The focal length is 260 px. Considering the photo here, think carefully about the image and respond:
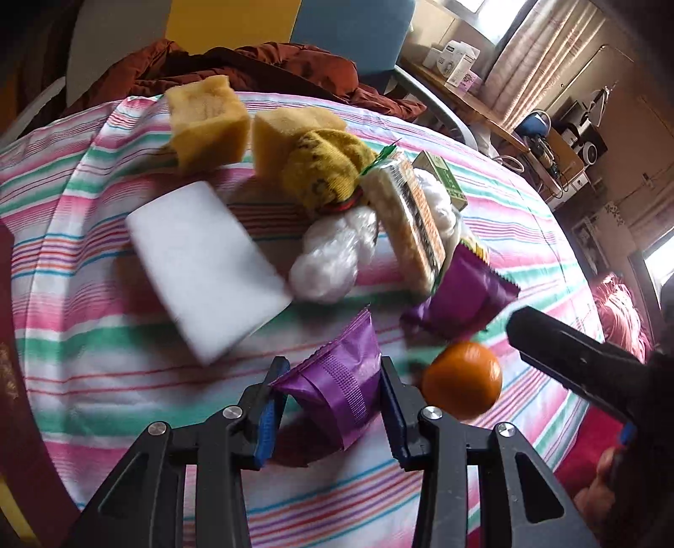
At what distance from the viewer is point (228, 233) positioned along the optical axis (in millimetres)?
129

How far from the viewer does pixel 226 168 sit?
0.566 feet

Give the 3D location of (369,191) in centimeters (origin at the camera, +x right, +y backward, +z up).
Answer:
(2.2, -13.9, 5.9)

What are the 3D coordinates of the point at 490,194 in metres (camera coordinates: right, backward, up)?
(0.249, -0.328, 0.156)

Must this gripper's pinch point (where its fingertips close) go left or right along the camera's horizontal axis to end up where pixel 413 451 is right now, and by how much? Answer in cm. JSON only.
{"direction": "right", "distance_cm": 2.4}

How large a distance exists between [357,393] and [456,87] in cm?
133.2

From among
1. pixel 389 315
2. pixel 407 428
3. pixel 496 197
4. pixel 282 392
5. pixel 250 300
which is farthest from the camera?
pixel 496 197

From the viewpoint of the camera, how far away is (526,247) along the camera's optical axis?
1.006 feet

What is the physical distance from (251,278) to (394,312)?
0.096m

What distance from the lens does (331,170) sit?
5.06 inches

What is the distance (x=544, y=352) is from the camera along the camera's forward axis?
78 millimetres

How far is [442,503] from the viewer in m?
0.040

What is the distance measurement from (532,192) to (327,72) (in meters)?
0.561

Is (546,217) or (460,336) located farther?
(546,217)

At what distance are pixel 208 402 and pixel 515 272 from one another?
0.332 metres

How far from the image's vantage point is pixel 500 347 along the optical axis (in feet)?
0.634

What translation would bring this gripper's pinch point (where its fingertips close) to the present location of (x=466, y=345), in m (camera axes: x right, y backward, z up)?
(0.078, -0.001, 0.006)

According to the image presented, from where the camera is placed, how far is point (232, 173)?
173 mm

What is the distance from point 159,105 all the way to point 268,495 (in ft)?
1.211

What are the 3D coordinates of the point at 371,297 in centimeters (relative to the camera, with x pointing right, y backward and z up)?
(2.6, -16.9, -0.2)

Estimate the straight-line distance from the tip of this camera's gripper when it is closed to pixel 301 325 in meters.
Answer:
0.027

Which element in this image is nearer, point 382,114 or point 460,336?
point 460,336

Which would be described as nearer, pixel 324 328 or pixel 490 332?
pixel 324 328

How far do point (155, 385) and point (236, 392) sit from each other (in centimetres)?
4.3

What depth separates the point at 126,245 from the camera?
121mm

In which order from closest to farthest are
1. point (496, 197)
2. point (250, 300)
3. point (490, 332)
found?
point (250, 300) → point (490, 332) → point (496, 197)

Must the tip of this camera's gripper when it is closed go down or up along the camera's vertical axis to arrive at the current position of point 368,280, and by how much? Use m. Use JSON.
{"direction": "up", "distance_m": 0.044}
